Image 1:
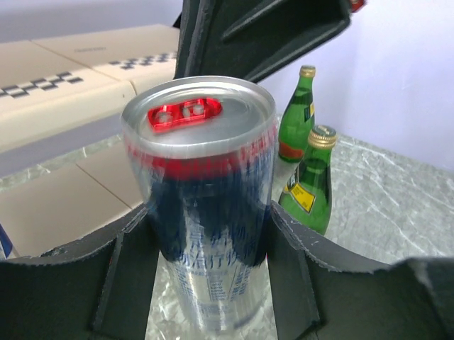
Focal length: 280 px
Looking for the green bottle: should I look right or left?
right
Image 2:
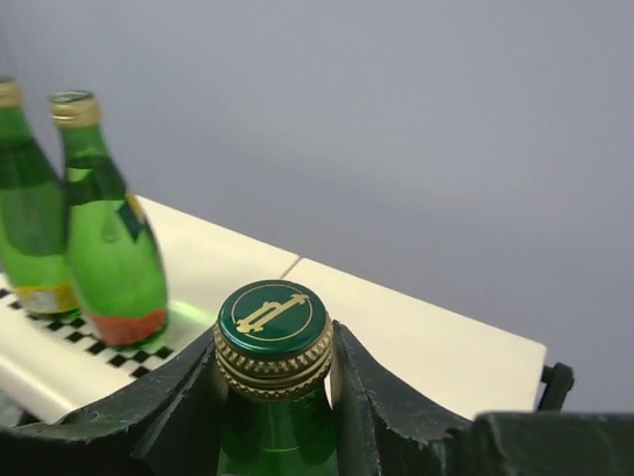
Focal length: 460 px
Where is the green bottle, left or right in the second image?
left
